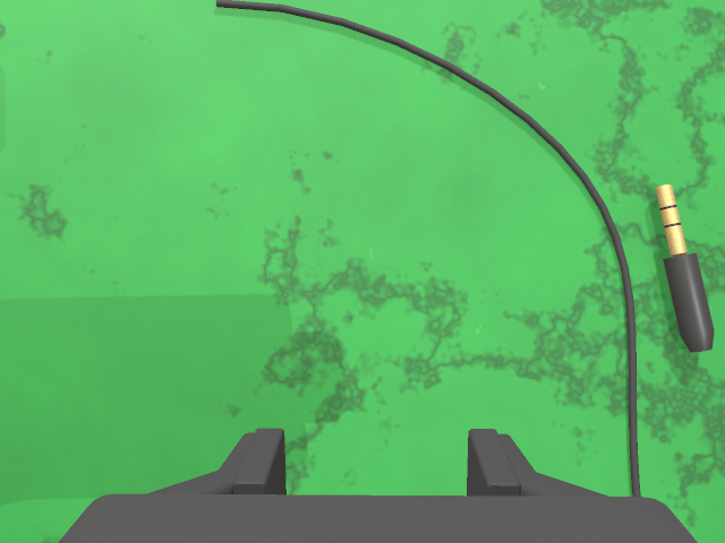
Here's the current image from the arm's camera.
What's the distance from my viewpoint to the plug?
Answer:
9.5 inches.
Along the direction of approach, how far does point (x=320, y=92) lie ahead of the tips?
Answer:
5.0 inches.
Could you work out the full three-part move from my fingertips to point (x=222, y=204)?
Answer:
Left by 2.5 inches, up by 2.3 inches, forward by 4.4 inches.
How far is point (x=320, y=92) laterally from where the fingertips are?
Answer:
Left by 0.9 inches.
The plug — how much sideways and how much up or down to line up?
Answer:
Right by 4.9 inches, up by 1.1 inches.
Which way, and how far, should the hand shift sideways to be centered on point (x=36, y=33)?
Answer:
Left by 5.5 inches.
